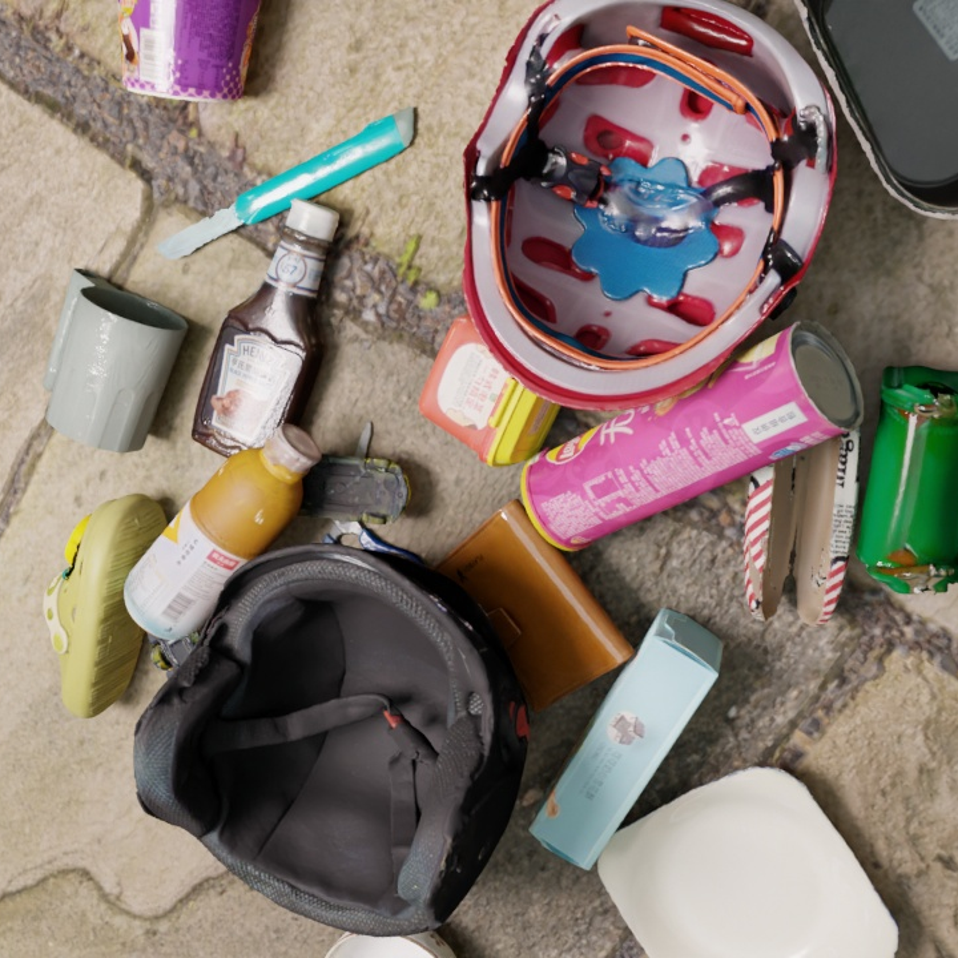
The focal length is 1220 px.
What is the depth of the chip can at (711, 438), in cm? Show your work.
Edges: (524, 507), (852, 364)
Real size parallel to the image plane ~ 22.2 cm
Apparent size = sqrt((852 - 524)**2 + (507 - 364)**2) = 358 px
Depth = focal length * real size / apparent size = 1220 * 22.2 / 358 = 75.7 cm
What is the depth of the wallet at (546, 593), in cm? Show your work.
Edges: (473, 532), (587, 684)
Real size parallel to the image plane ~ 13.3 cm
Apparent size = sqrt((587 - 473)**2 + (684 - 532)**2) = 190 px
Depth = focal length * real size / apparent size = 1220 * 13.3 / 190 = 85.4 cm
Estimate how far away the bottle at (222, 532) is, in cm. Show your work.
Edges: (305, 432), (141, 628)
Real size parallel to the image plane ~ 18.5 cm
Apparent size = sqrt((305 - 141)**2 + (628 - 432)**2) = 256 px
Depth = focal length * real size / apparent size = 1220 * 18.5 / 256 = 88.2 cm
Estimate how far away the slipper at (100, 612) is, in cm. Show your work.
Edges: (119, 497), (79, 718)
Real size parallel to the image plane ~ 17.7 cm
Apparent size = sqrt((119 - 79)**2 + (718 - 497)**2) = 225 px
Depth = focal length * real size / apparent size = 1220 * 17.7 / 225 = 96.0 cm
